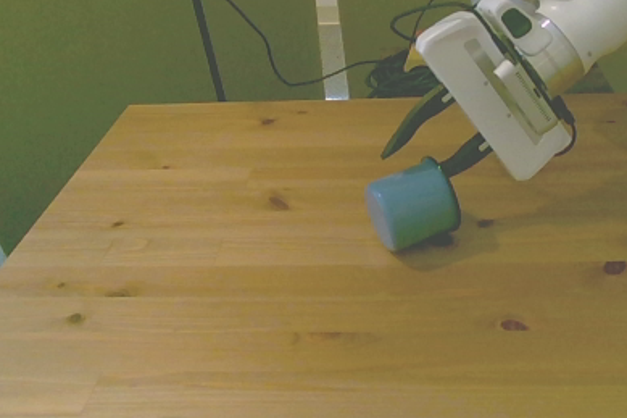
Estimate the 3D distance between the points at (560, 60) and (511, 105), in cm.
7.1
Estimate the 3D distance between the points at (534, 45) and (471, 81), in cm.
7.3
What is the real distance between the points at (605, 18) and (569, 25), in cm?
3.6
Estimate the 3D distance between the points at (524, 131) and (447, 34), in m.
0.139
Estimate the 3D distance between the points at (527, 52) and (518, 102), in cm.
6.1
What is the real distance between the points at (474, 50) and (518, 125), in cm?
9.5
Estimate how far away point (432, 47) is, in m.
0.644
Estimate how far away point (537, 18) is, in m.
0.662
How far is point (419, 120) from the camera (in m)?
0.670
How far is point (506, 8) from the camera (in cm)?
63.5
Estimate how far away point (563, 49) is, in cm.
64.5
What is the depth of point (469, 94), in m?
0.665
